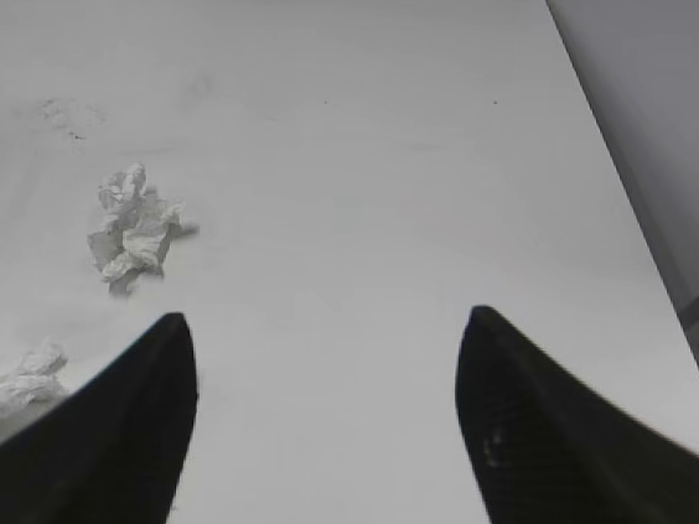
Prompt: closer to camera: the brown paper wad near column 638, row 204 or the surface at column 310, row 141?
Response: no brown paper wad in this image

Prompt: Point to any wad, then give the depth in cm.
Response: column 130, row 223, 36.2 centimeters

